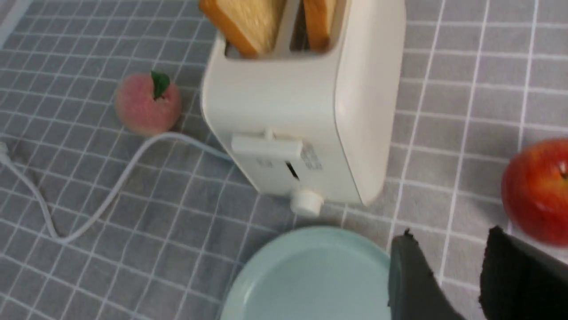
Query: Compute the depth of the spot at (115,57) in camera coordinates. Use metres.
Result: 0.640 metres
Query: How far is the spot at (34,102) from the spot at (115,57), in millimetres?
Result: 157 millimetres
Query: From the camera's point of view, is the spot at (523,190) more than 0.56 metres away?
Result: no
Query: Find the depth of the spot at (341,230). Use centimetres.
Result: 38.1 centimetres
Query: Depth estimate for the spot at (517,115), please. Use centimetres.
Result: 39.1 centimetres
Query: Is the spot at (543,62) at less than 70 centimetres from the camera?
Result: yes
